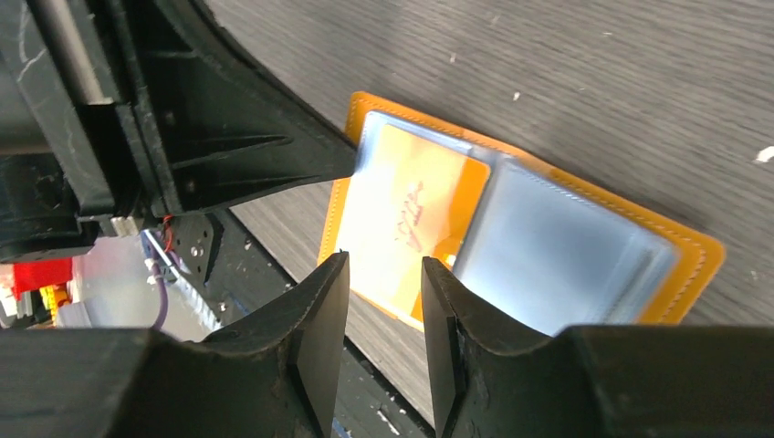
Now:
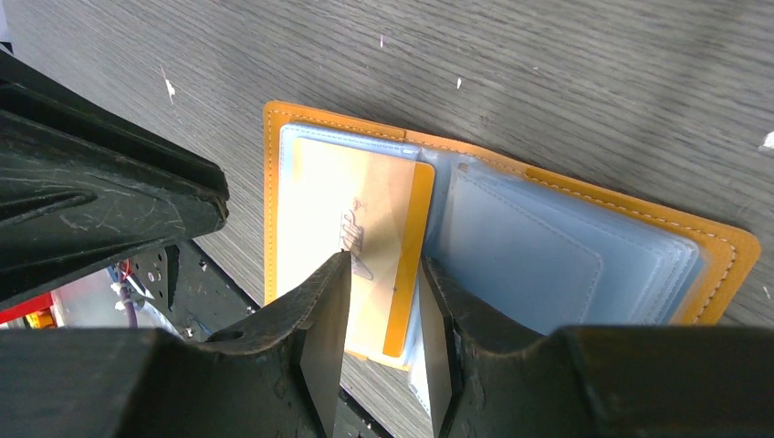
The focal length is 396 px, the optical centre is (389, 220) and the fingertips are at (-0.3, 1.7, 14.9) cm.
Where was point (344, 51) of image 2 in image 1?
[418, 63]
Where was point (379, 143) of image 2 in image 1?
[440, 136]
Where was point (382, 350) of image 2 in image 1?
[411, 313]
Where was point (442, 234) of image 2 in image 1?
[483, 220]
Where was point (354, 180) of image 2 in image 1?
[418, 168]
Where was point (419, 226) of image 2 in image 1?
[467, 212]
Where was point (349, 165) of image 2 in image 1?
[413, 152]
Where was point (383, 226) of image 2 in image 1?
[437, 208]
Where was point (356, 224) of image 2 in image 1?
[417, 202]
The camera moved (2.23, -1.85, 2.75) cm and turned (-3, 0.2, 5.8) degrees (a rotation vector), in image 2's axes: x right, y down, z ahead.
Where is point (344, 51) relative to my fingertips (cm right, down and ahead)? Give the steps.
In image 1: (418, 63)
Lens distortion: small
Corrected for the turn = (418, 63) rotated by (3, -0.2, -5.8) degrees = (400, 36)
Shift in x = 400 − 344 = 56 px
Pixels from centre = 400 − 389 = 11 px
Depth = (focal length × move right − pixels from centre × move ahead) ÷ shift = (396 × 2.23 − 11 × 2.75) ÷ 56 = (883.08 − 30.25) ÷ 56 = 852.83 ÷ 56 = 15.2 cm
Right of the camera = (x − centre x) × depth ÷ focal length = (344 − 389) × 15.2 ÷ 396 = -1.7 cm
Down from the camera = (y − centre y) × depth ÷ focal length = (51 − 220) × 15.2 ÷ 396 = -6.5 cm
Offset = (right, down, depth) − fingertips = (-1.7, -6.5, 15.2) − (-0.3, 1.7, 14.9) = (-1.4, -8.2, 0.3) cm
Is that point where the fingertips would close? no
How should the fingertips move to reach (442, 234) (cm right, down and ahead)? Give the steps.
In image 1: (483, 220)
Lens distortion: small
Corrected for the turn = (483, 220) rotated by (3, -0.2, -5.8) degrees = (480, 190)
Shift in y = 190 − 234 = -44 px
Pixels from centre = 190 − 220 = -30 px
Depth = (focal length × move down − pixels from centre × move ahead) ÷ shift = (396 × (-1.85) − (-30) × 2.75) ÷ (-44) = (-732.6 − (-82.5)) ÷ (-44) = -650.1 ÷ (-44) = 14.8 cm
Right of the camera = (x − centre x) × depth ÷ focal length = (442 − 389) × 14.8 ÷ 396 = 2.0 cm
Down from the camera = (y − centre y) × depth ÷ focal length = (234 − 220) × 14.8 ÷ 396 = 0.5 cm
Offset = (right, down, depth) − fingertips = (2.0, 0.5, 14.8) − (-0.3, 1.7, 14.9) = (2.3, -1.2, -0.1) cm
Is that point where the fingertips would close? maybe
